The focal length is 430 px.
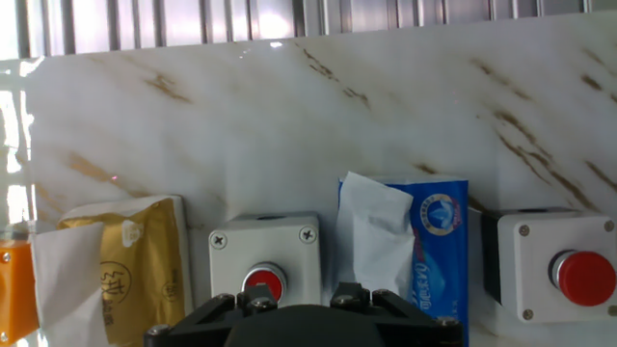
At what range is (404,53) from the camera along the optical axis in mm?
369

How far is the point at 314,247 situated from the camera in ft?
0.952

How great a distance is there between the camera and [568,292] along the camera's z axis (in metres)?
0.278

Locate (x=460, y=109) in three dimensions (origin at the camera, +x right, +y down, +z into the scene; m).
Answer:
(0.126, -0.051, 0.369)

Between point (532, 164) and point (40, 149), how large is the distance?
42.0 cm

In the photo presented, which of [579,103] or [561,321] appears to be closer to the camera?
[561,321]

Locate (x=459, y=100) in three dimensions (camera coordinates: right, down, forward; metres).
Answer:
(0.125, -0.058, 0.369)

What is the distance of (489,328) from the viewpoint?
370mm

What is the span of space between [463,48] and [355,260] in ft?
0.658

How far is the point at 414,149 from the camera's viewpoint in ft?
1.214

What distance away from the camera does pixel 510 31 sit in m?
0.367

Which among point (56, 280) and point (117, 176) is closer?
point (56, 280)

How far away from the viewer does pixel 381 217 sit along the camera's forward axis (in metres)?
0.310

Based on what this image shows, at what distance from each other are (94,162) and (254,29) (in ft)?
0.586

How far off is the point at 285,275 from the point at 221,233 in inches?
2.02

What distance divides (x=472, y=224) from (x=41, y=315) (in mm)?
328

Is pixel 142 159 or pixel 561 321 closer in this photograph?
pixel 561 321

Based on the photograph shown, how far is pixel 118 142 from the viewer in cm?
37.6

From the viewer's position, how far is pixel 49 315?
0.950 ft

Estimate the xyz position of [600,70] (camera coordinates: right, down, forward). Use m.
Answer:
(0.242, -0.083, 0.366)

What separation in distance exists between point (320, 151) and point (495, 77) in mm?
159
